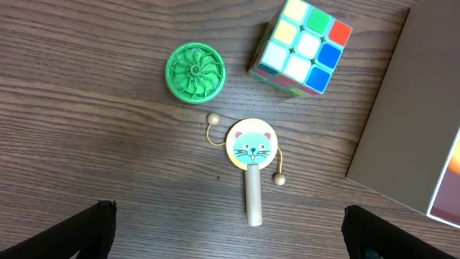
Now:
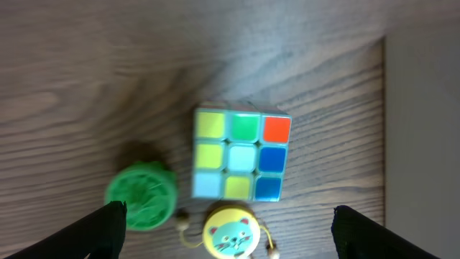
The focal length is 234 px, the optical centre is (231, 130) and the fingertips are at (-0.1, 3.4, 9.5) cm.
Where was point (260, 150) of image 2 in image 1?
[323, 44]
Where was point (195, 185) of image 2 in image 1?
[265, 52]
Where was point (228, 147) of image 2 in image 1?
[301, 32]
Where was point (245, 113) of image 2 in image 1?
[322, 11]
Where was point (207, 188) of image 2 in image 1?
[274, 58]
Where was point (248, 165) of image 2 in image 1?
[310, 52]
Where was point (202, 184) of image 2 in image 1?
[271, 53]
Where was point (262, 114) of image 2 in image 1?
[333, 17]
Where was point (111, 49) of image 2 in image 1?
out of view
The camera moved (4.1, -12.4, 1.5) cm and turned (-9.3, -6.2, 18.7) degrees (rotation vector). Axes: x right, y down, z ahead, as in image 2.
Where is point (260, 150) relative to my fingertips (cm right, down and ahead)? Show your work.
Same point in image 1: (323, 44)
Lens distortion: small
Corrected for the turn = (323, 44) rotated by (9.3, 6.2, -18.7) degrees = (319, -41)
Disparity in y = -41 - 150 = -191 px
Pixels from centre = -41 - 130 = -171 px
Depth = (focal length · move down - pixels from centre · move ahead) / disparity = (234 · (-12.4) - (-171) · 1.5) / (-191) = (-2901.6 - (-256.5)) / (-191) = -2645.1 / (-191) = 13.8 cm
Right of the camera = (x - centre x) · depth / focal length = (260 - 231) · 13.8 / 234 = 1.7 cm
Down from the camera = (y - centre y) · depth / focal length = (150 - 130) · 13.8 / 234 = 1.2 cm
Offset = (right, down, depth) - fingertips = (1.7, 1.2, 13.8) - (-0.1, 3.4, 9.5) = (1.8, -2.2, 4.3) cm
Between the fingers? no
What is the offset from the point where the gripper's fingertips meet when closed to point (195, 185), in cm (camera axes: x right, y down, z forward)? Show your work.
Same point in image 1: (265, 52)
Lens distortion: small
Corrected for the turn = (265, 52) rotated by (9.3, 6.2, -18.7) degrees = (258, -6)
Disparity in y = -6 - 185 = -191 px
Pixels from centre = -6 - 130 = -136 px
Depth = (focal length · move down - pixels from centre · move ahead) / disparity = (234 · (-12.4) - (-136) · 1.5) / (-191) = (-2901.6 - (-204)) / (-191) = -2697.6 / (-191) = 14.1 cm
Right of the camera = (x - centre x) · depth / focal length = (195 - 231) · 14.1 / 234 = -2.2 cm
Down from the camera = (y - centre y) · depth / focal length = (185 - 130) · 14.1 / 234 = 3.3 cm
Offset = (right, down, depth) - fingertips = (-2.2, 3.3, 14.1) - (-0.1, 3.4, 9.5) = (-2.1, -0.1, 4.6) cm
Between the fingers? no
